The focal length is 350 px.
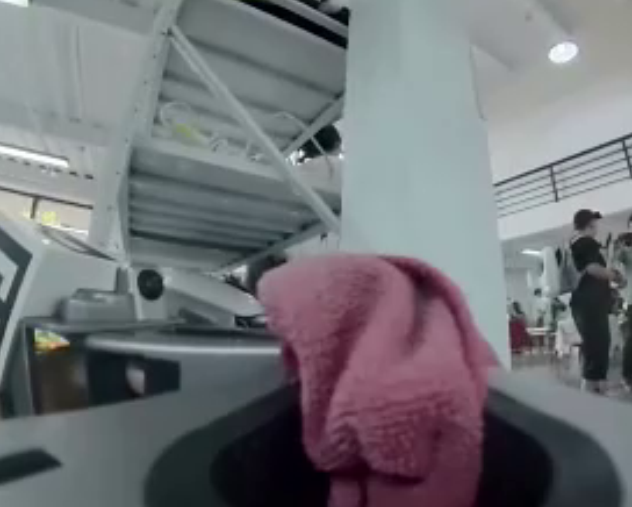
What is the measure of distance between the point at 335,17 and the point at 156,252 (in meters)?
1.341

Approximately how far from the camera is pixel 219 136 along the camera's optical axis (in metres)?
1.387

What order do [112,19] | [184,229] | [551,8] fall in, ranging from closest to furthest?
[184,229] → [112,19] → [551,8]

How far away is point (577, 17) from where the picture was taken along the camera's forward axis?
14.801ft

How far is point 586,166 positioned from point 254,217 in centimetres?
657.3

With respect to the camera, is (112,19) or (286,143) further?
(112,19)

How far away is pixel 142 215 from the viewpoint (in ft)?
3.611

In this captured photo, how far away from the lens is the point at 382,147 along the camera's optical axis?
2.031 ft

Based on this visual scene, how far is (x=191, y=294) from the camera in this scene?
1.033 metres

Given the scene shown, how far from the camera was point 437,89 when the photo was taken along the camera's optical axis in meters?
0.618

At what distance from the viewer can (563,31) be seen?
15.749ft

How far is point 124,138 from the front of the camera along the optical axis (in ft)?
1.850

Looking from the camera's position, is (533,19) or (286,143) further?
(533,19)

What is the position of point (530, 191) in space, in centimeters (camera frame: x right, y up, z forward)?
(429.3, 115.3, 610.5)

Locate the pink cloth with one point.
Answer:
(365, 366)

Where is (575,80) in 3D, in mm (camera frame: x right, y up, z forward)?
(4991, 3326, 5079)

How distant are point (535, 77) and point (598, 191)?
2970mm

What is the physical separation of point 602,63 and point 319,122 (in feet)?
22.690
